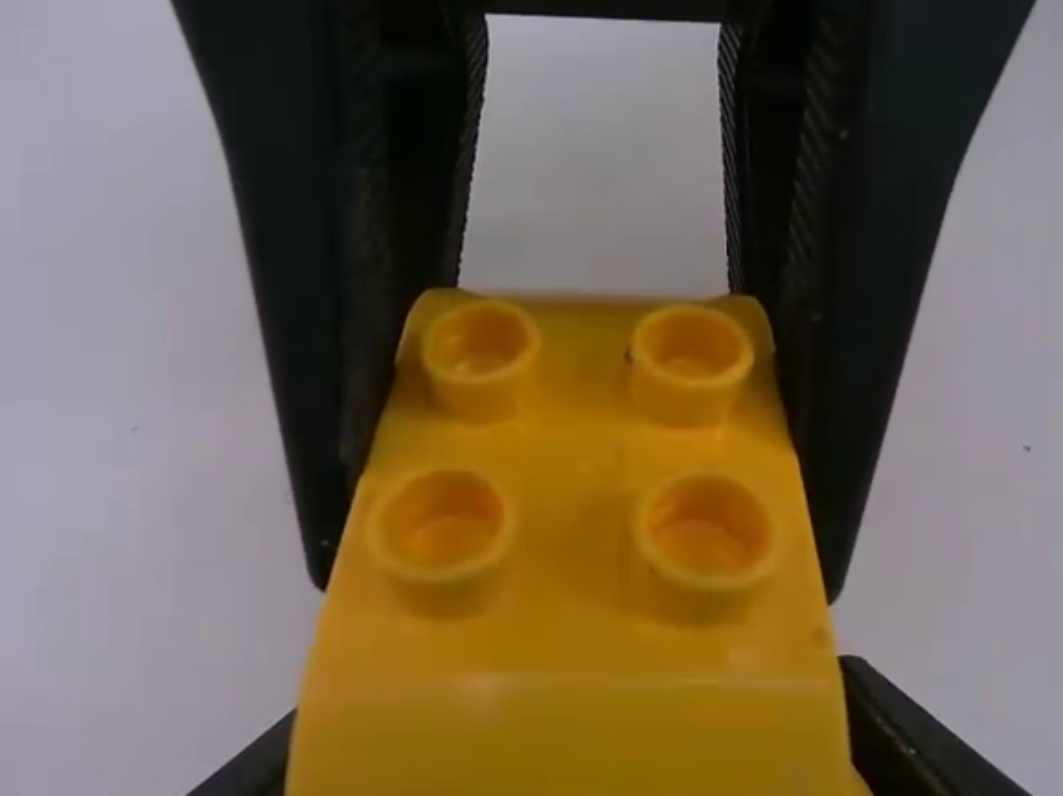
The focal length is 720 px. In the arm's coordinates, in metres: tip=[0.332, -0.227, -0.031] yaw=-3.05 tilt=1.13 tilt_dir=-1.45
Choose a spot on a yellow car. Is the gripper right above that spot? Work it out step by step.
Yellow car: pixel (580, 607)
Where the gripper would land: (598, 706)
Error right in the image ≈ 0.003 m
Error up in the image ≈ -0.011 m (measured parallel to the ground, though from here the point appears above the landing spot)
Image right, in the arm's axes = (cos(yaw), sin(yaw)) = (cos(-3.05), sin(-3.05)) = (-0.996, -0.091)
Image up, in the arm's axes = (-sin(yaw), cos(yaw)) = (0.091, -0.996)
Move = error right × image right + error up × image up = 0.003 × (-0.996, -0.091) + (-0.011) × (0.091, -0.996) = (-0.004, 0.011) m
New position = tip + move = (0.332, -0.227) + (-0.004, 0.011) = (0.328, -0.216) m
Distance to move = √((-0.004)² + 0.011²) = 0.012 m
Lined up (within 0.02 m)? 0.012 < 0.02, so yes
